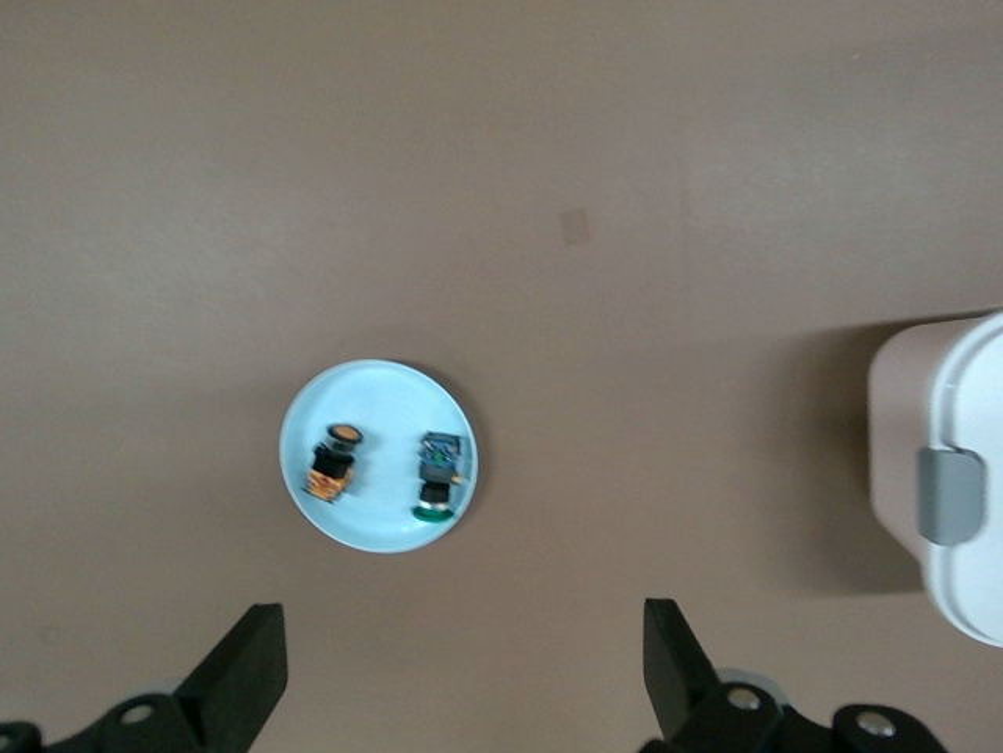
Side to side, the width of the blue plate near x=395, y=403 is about nineteen centimetres.
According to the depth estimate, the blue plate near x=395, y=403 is fifty-seven centimetres from the camera.
